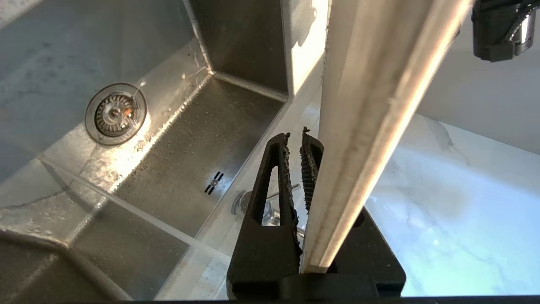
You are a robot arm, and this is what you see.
What's the distance from my viewpoint to the spot at pixel x=233, y=42, in cm? Leave out the unit.
Answer:
54.2
Is the spot at pixel x=92, y=25 farther from the camera than the spot at pixel x=440, y=82?
Answer:
no
how far is it the spot at pixel x=440, y=82 to the spot at pixel x=92, y=25
Use cm. Leave out the unit.
Answer:
66.8
Give me the depth of the spot at pixel x=484, y=182. Use cm. Leave out the unit.
Answer:
58.5
How far off is the spot at pixel x=233, y=42 from the spot at pixel x=492, y=260, in cm? Leave out the unit.
Answer:
65.5
